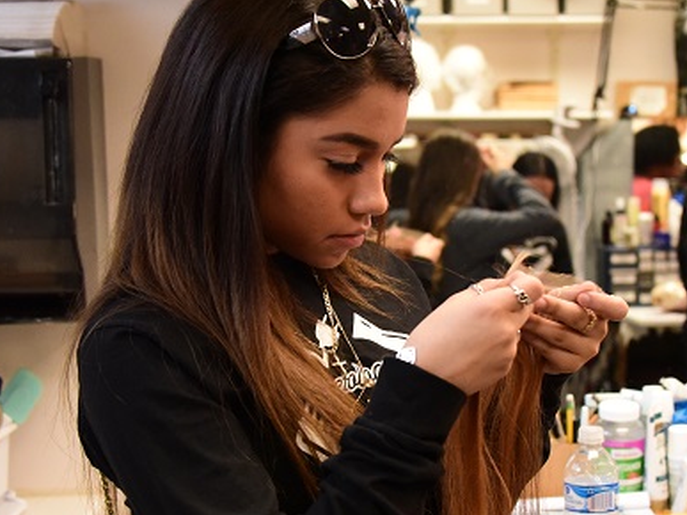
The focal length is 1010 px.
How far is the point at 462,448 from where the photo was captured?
116 centimetres

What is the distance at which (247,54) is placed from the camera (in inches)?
38.4

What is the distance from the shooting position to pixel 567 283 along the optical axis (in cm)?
121

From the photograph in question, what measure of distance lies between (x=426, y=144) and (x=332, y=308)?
222cm

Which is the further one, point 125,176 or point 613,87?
point 613,87

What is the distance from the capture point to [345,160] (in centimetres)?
100

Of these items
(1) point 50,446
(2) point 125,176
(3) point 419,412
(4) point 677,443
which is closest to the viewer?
(3) point 419,412

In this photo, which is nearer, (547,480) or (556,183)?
(547,480)

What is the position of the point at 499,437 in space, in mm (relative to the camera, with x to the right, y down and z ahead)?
(192, 222, 1240)

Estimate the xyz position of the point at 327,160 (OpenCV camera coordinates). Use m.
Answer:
(-0.02, -0.10, 1.00)

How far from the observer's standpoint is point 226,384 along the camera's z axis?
96 centimetres

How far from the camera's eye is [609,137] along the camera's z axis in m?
4.19

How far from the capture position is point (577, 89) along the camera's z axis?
14.1ft

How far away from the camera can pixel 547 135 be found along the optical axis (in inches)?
163

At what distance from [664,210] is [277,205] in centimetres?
335

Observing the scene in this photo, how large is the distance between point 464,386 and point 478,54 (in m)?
3.33

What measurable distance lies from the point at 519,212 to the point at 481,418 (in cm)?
209

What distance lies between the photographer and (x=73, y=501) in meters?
2.18

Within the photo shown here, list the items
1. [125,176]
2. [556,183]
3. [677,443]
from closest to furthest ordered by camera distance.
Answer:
[125,176] < [677,443] < [556,183]

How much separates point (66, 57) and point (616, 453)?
130 centimetres

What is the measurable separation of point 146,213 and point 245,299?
0.13 meters

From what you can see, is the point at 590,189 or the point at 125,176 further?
the point at 590,189

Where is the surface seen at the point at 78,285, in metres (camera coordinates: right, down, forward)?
(-0.52, 0.05, 2.03)
